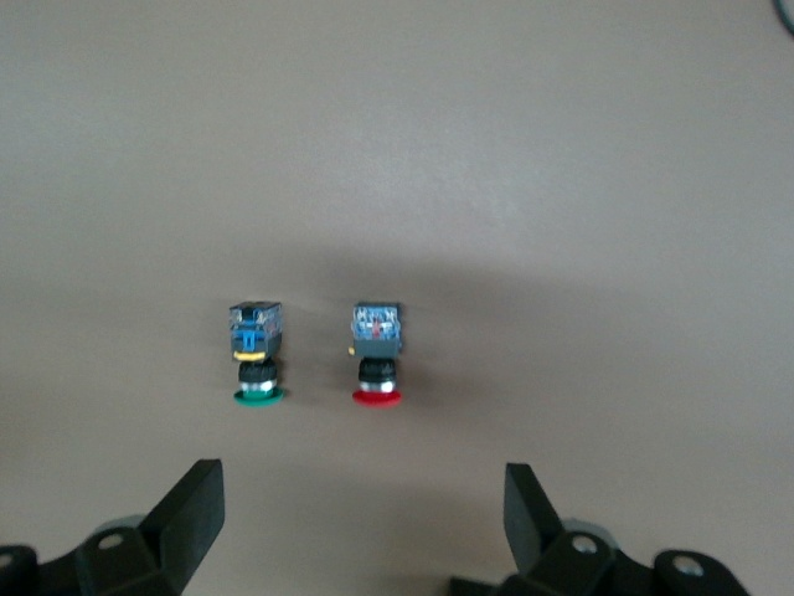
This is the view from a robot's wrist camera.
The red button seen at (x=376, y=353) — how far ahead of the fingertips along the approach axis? 19.8 centimetres ahead.
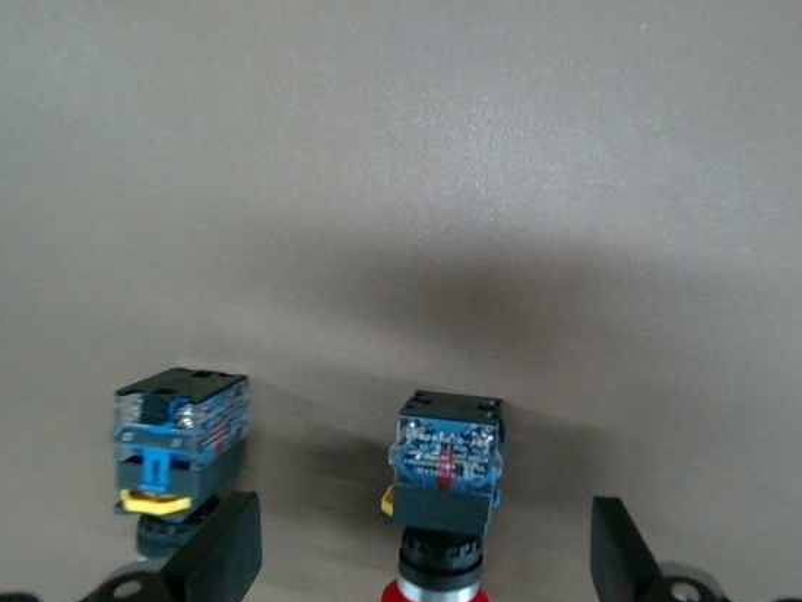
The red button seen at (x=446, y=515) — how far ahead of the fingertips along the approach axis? 1.9 centimetres ahead.
